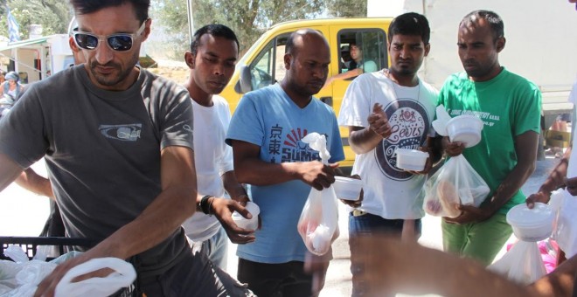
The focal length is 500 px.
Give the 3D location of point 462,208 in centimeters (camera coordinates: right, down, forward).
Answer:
(101, 35, 290)

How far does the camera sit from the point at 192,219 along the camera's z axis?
285 centimetres

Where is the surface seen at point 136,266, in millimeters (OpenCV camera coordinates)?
(-544, 425, 1779)

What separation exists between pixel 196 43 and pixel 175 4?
971 inches

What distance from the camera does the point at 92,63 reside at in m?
1.82

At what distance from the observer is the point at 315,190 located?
8.02ft

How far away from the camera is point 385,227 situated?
3.10 m

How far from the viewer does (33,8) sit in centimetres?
3422

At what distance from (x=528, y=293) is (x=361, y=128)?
1747mm

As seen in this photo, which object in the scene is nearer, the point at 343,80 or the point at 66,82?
the point at 66,82

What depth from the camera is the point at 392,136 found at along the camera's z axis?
307 centimetres

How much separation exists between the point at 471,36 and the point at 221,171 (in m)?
1.76

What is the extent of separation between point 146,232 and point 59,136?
494 millimetres

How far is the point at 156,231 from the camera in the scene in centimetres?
166

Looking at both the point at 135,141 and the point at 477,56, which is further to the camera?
the point at 477,56

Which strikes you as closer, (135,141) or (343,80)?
(135,141)

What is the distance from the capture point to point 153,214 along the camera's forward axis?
5.50ft

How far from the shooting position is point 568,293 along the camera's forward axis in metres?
1.69

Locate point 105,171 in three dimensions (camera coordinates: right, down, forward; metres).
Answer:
(-0.66, 0.08, 1.78)

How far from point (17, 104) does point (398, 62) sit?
2.15 metres

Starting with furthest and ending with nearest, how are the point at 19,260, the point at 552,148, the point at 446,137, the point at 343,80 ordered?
the point at 552,148 → the point at 343,80 → the point at 446,137 → the point at 19,260

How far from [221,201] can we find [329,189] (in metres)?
0.53

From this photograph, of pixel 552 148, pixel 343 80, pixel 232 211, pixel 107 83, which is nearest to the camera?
pixel 107 83
